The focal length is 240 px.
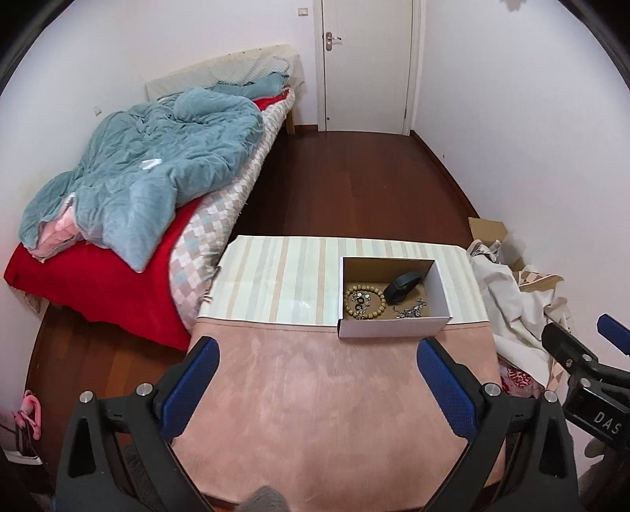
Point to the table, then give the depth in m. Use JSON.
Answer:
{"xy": [315, 394], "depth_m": 0.337}

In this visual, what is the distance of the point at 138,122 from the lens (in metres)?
1.216

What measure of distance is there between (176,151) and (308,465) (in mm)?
1046

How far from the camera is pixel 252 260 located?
1.674 feet

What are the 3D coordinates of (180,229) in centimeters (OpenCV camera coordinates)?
(-33.0, -9.3, 51.8)

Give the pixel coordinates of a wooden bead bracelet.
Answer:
(364, 301)

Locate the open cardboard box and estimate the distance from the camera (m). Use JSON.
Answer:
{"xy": [394, 329], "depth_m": 0.363}

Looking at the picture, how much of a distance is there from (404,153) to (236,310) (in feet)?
6.517

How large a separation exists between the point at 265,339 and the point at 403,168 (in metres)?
1.696

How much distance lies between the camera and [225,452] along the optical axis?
27.0 centimetres

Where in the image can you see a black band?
(404, 284)

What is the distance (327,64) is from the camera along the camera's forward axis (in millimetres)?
1581

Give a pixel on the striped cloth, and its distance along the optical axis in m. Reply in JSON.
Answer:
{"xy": [275, 276], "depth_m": 0.482}

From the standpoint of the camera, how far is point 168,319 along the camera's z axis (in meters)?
0.508

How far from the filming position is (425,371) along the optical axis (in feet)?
0.327

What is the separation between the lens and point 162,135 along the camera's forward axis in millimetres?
902

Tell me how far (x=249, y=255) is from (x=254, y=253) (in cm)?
1.2

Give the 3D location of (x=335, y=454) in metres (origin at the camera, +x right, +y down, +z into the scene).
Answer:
(0.028, 0.270, 0.274)

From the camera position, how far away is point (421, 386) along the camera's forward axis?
1.091ft

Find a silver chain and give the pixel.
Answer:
[411,311]

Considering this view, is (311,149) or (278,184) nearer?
(278,184)

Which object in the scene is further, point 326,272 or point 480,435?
point 326,272

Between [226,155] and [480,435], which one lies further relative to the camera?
[226,155]
